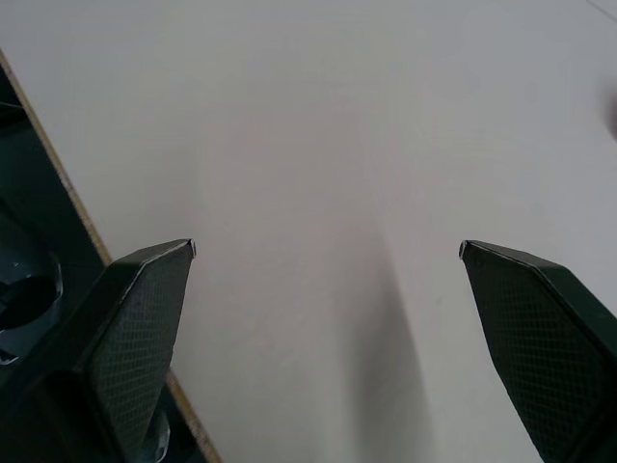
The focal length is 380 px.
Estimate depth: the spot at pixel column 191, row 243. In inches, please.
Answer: 3.9 in.
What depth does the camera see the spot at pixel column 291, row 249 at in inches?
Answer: 5.5 in.
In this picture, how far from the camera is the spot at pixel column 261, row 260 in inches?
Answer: 5.4 in.
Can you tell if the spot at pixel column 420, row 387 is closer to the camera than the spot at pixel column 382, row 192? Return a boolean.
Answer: True
